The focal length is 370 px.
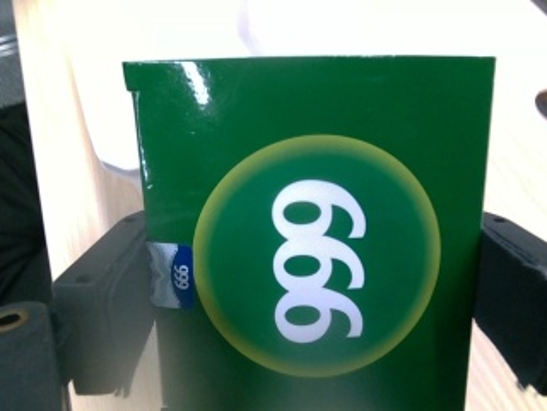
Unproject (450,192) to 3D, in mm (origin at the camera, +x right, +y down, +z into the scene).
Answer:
(37, -3, 77)

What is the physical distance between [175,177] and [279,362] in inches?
1.85

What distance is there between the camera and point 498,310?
3.02 inches

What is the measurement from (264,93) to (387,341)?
0.060m

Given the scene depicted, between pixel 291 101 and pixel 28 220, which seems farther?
pixel 28 220

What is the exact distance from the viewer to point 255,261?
0.080 metres

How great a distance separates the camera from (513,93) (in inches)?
15.55

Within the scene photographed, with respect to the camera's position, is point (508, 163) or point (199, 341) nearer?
point (199, 341)

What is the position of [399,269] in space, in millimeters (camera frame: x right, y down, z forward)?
(27, 14, 79)

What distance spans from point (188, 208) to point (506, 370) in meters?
0.300

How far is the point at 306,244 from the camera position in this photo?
7.9cm

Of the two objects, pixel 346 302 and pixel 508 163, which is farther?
pixel 508 163

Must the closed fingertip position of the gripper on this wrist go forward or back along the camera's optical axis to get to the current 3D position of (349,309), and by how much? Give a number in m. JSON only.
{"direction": "back", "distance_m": 0.032}

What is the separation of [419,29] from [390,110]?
433 mm

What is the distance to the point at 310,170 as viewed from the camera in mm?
76

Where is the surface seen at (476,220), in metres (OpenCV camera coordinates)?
(0.043, 0.003, 0.079)

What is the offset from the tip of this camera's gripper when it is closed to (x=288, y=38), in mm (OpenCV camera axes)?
(7, -196, 309)

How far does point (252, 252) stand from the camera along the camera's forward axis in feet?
0.260

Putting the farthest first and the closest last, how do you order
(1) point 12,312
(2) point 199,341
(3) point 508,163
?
(3) point 508,163
(2) point 199,341
(1) point 12,312

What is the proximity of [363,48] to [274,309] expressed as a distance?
0.404 metres

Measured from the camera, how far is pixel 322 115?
74 mm

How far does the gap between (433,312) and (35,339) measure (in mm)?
76

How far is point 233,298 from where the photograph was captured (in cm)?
8.1

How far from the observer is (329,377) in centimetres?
8.4

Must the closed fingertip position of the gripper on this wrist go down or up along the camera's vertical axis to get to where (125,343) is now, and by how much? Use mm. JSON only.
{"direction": "down", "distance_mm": 20}

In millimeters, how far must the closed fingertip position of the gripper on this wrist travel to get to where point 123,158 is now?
128

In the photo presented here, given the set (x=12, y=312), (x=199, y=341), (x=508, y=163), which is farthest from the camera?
(x=508, y=163)
